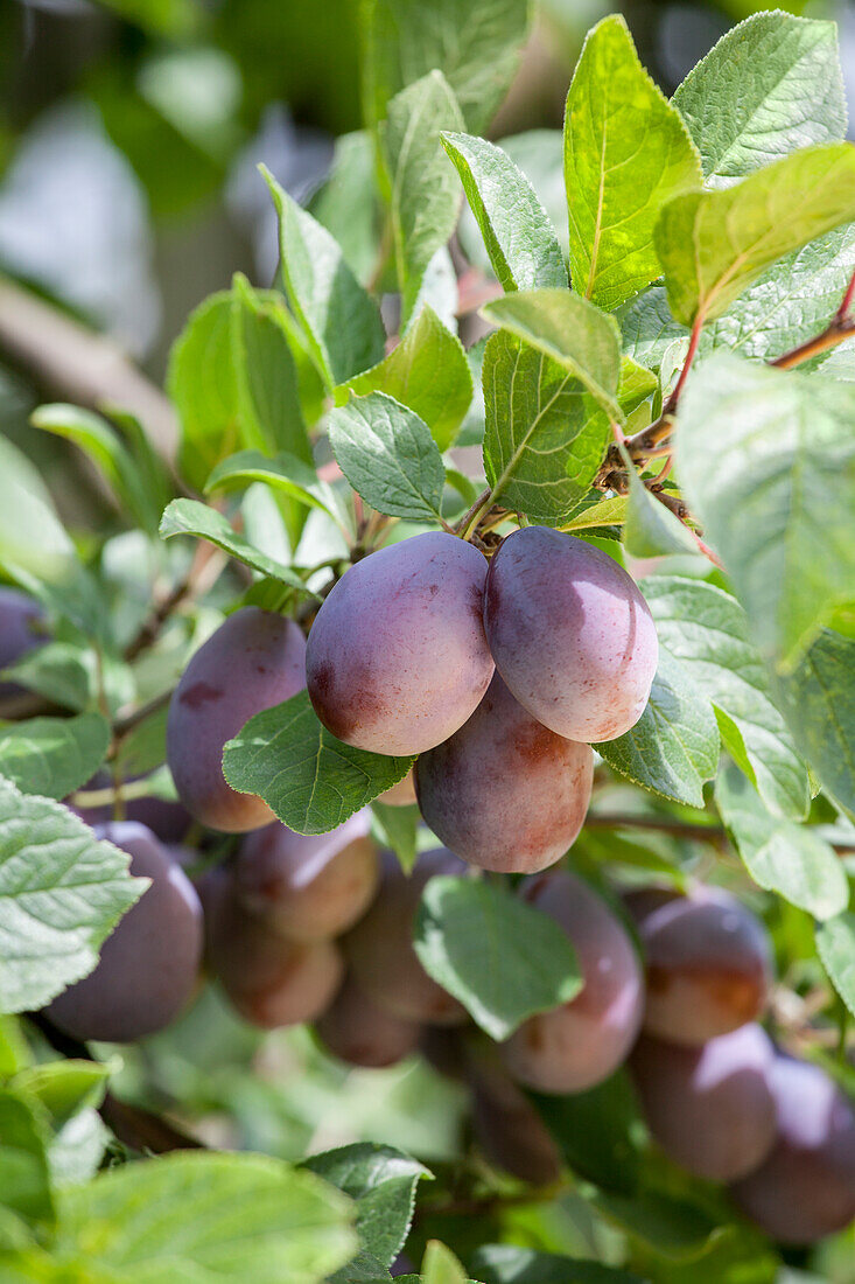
Q1. In this picture, how far from the camera is the leaf @ (621, 166)?
(A) 12.8 inches (B) 7.3 inches (C) 4.1 inches (D) 2.3 inches
A1. A

Q2. Tell me the distance from the viewpoint to the cluster of plums @ (442, 684).
(A) 3.5 inches (B) 6.6 inches (C) 12.5 inches (D) 1.8 inches
A2. C

Q3. Tell me the distance from the viewpoint to the plum @ (226, 706).
(A) 15.0 inches (B) 24.9 inches (C) 69.0 inches (D) 41.5 inches
A3. A

Q4. Tell me how much more distant the spot at pixel (419, 996) is than the spot at pixel (794, 528).
(A) 9.7 inches (B) 14.8 inches
A4. A

Q5. I want to know how far the spot at pixel (42, 905) is from the camera.
(A) 12.5 inches (B) 2.8 inches (C) 6.0 inches (D) 26.2 inches
A5. A

Q6. How much is the distance from the cluster of plums @ (442, 684) to the plum @ (226, 706)?
(A) 6.7 inches (B) 3.1 inches
A6. B

Q7. How far is the spot at pixel (42, 905) located from the leaf @ (621, 166)?
(A) 7.0 inches (B) 3.8 inches
A7. A

Q8. How much distance separates the camera from the spot at pixel (418, 595)?
(A) 12.5 inches (B) 4.0 inches (C) 7.1 inches (D) 22.1 inches
A8. A

